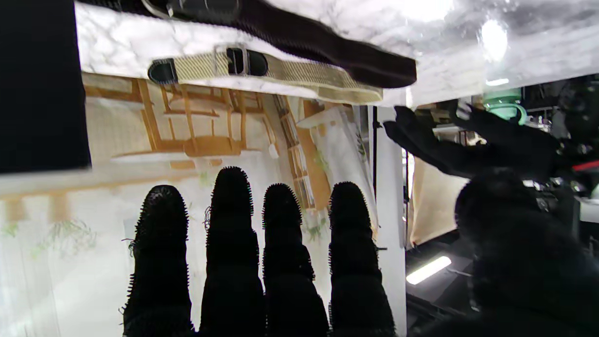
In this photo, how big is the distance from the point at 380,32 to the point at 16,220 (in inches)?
24.19

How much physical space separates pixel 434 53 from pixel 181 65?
0.376 meters

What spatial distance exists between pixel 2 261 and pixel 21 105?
1.580 ft

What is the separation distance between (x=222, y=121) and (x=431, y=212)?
7.834ft

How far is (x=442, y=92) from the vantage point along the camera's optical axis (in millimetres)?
716

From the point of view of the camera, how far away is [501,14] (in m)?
0.305

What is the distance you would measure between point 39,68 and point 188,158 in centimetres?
56.1

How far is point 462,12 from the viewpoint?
0.970 ft

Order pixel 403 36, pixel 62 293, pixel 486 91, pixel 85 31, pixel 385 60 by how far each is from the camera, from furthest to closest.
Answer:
pixel 486 91 > pixel 62 293 > pixel 385 60 > pixel 403 36 > pixel 85 31

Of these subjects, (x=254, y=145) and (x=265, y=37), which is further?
(x=254, y=145)

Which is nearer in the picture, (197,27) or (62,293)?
(197,27)

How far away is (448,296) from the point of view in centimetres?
346.3

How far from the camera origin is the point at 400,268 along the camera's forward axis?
7.256ft

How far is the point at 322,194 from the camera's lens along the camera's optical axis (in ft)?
3.535

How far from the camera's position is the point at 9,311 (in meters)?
0.383

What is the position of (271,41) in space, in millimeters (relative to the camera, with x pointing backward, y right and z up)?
(-252, -27, 120)

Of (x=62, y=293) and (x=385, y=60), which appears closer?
(x=385, y=60)

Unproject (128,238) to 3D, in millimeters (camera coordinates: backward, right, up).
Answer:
(-516, -343, -140)

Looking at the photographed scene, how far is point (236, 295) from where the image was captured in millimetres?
87

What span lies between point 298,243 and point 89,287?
55.0 centimetres

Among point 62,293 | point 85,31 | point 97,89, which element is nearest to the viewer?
point 85,31

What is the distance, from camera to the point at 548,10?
0.301 meters

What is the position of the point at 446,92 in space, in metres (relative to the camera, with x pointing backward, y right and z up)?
(-0.719, 0.388, 0.202)
